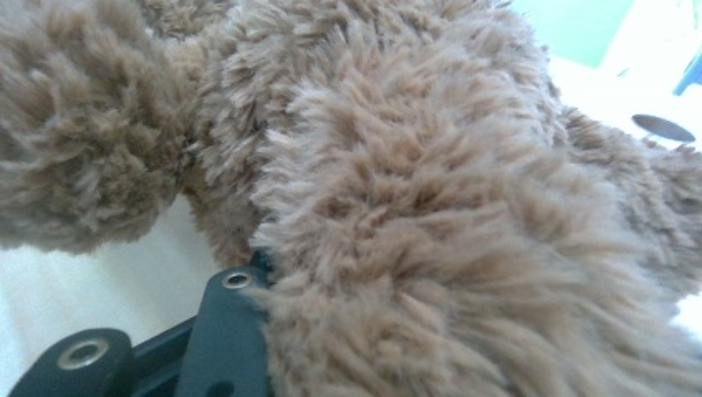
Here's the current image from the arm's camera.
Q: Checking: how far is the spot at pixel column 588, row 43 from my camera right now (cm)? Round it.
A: 149 centimetres
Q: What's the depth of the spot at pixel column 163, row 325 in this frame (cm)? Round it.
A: 15 centimetres
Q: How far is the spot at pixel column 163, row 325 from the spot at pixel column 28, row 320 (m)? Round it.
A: 0.05 metres
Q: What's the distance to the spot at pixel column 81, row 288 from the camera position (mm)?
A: 155 millimetres
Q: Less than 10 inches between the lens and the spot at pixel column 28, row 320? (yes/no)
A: yes
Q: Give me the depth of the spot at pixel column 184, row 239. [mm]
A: 180 millimetres
